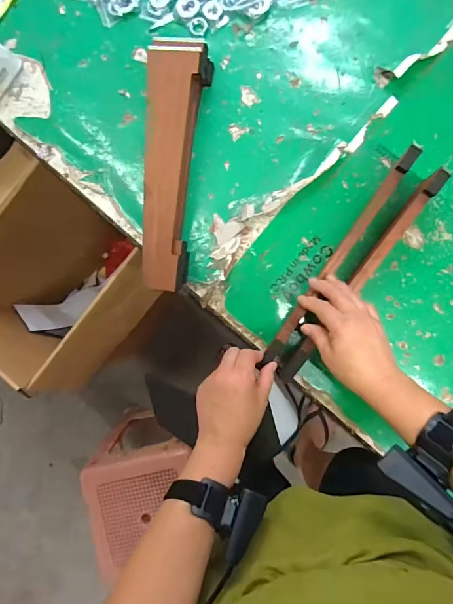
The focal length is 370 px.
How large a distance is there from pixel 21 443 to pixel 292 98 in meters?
1.385

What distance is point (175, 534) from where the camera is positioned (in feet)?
1.123

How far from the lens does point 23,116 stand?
64.0 centimetres

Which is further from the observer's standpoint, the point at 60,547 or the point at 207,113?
the point at 60,547

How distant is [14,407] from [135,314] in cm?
81.5

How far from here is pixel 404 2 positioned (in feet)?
1.876

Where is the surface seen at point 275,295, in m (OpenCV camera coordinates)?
(0.076, -0.011, 0.582)

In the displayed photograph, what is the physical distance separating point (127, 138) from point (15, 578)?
4.985 feet

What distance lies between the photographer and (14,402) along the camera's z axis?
1295 mm

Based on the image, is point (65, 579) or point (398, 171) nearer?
point (398, 171)

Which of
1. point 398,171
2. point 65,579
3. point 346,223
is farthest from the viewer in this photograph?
point 65,579

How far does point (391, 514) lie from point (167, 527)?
0.257 meters

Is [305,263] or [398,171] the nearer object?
[398,171]

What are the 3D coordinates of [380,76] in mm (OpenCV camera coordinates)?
(234, -344, 571)

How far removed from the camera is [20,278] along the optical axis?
39.69 inches

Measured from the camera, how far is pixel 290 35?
1.931ft

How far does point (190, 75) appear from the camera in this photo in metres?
0.541

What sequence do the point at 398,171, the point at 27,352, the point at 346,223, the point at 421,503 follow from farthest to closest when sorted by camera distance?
the point at 27,352 → the point at 346,223 → the point at 398,171 → the point at 421,503

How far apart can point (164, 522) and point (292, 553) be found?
0.434 feet

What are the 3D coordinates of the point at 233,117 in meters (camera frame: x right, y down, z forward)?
(0.011, -0.293, 0.596)

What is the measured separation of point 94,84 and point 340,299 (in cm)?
53.7

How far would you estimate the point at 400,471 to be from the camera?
35.3 centimetres

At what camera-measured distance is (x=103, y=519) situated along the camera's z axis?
0.827 m
